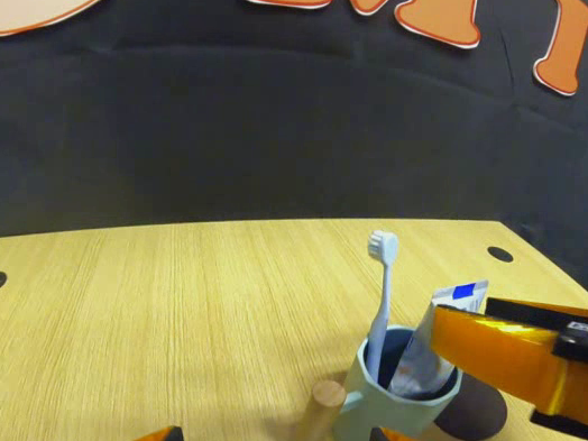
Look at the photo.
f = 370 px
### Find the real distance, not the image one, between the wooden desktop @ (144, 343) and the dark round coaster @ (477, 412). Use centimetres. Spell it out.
thirty-six centimetres

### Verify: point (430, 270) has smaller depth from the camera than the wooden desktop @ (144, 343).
no

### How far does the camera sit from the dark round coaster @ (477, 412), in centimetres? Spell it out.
twenty-eight centimetres

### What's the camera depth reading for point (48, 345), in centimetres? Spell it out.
thirty centimetres

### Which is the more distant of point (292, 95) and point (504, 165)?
point (504, 165)

